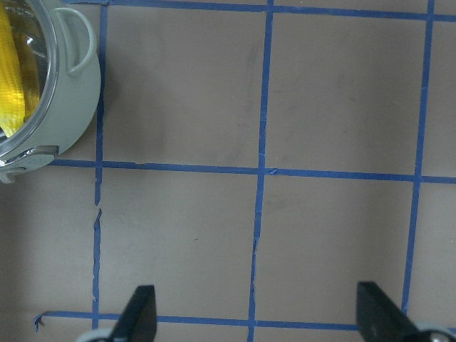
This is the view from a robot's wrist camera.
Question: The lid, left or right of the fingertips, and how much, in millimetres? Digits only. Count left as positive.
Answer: 284

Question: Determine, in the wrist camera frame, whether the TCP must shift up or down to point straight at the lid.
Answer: up

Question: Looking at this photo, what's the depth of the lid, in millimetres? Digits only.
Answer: 433

